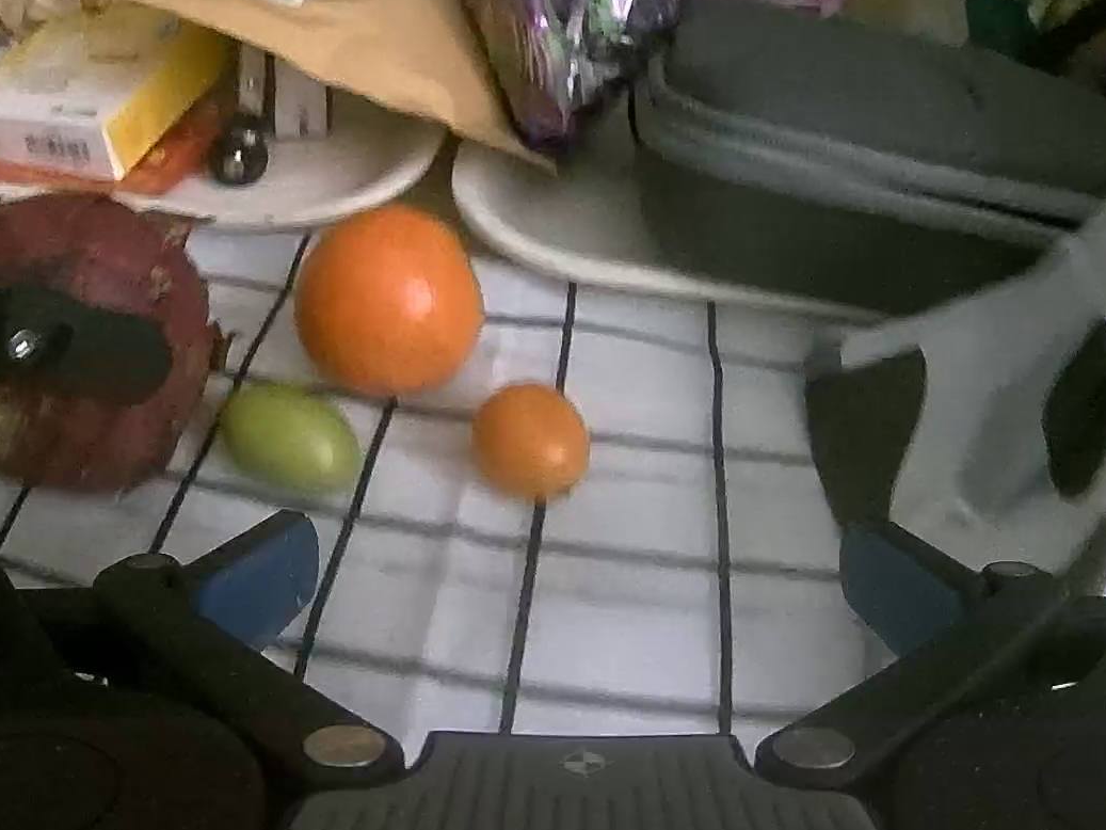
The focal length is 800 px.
Suppose a coordinate system puts the tiny orange fruit at (529,432) at a higher x than the dark red fruit at (91,250). Toward which image side, right or left, does x increase?
right
Calling sorted(objects, key=lambda o: o.y) on pixel coordinates with y pointing down, which is first, the tiny orange fruit at (529,432) or the dark red fruit at (91,250)?
the dark red fruit
A box must be placed so both the tiny orange fruit at (529,432) and the green fruit at (286,437) are to its right in the image. Which one should it sit just beside, the tiny orange fruit at (529,432) or the green fruit at (286,437)?
the green fruit
Counting pixel rows from the top of the image, which of the tiny orange fruit at (529,432) or the dark red fruit at (91,250) has the higher row index?
the tiny orange fruit
